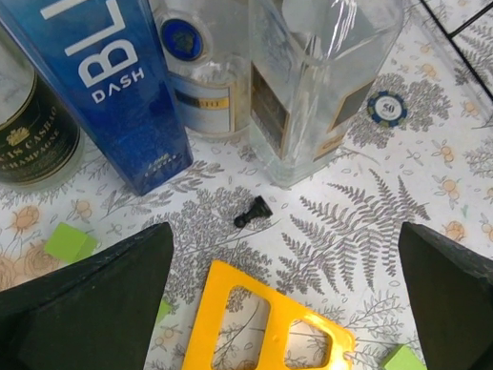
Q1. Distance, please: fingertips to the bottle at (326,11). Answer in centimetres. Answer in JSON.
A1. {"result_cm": 10.6}

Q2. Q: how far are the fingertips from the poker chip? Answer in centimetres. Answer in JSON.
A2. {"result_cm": 29.5}

